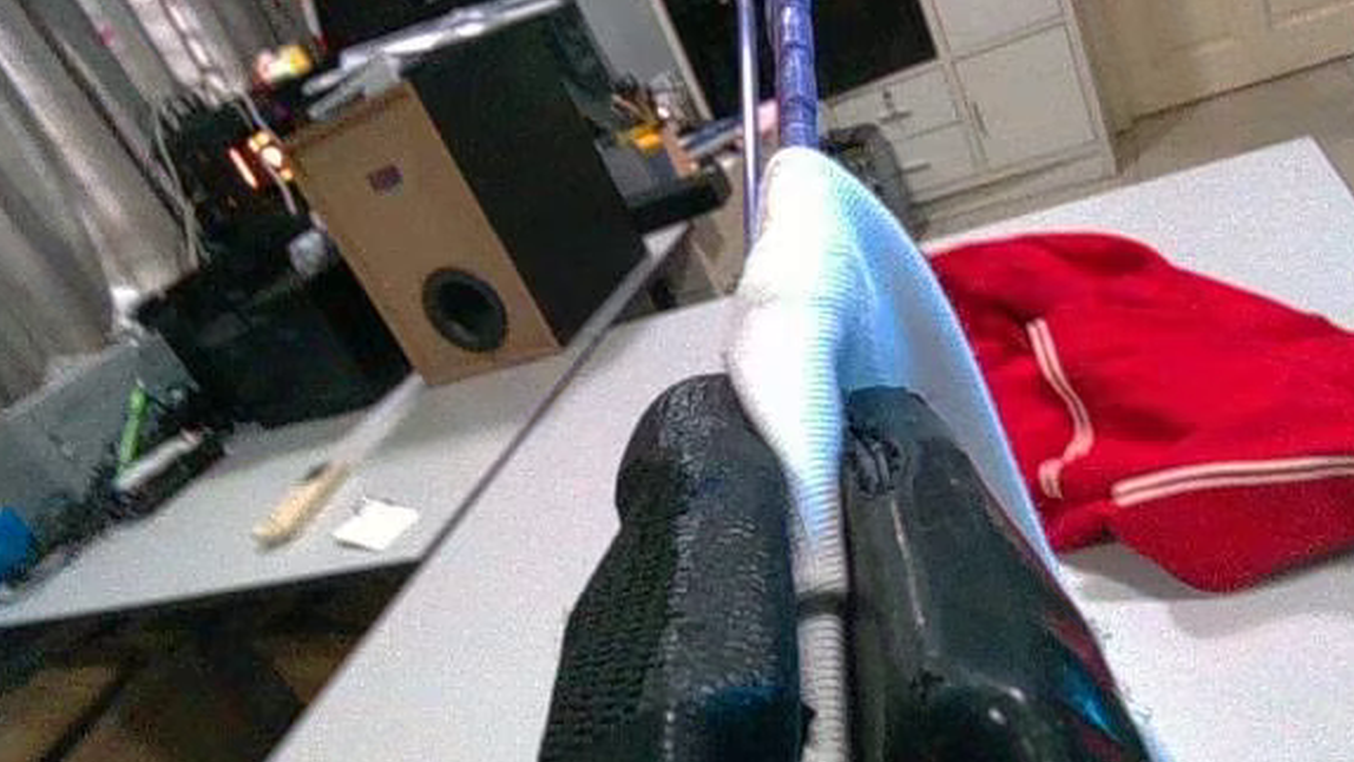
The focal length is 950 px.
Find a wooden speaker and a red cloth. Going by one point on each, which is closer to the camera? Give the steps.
Wooden speaker: pixel (461, 187), depth ≈ 98.1 cm
Red cloth: pixel (1201, 423), depth ≈ 45.9 cm
Depths: 45.9 < 98.1
Closer: red cloth
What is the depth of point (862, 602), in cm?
6.7
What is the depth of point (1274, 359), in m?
0.483
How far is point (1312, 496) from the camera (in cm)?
39.5
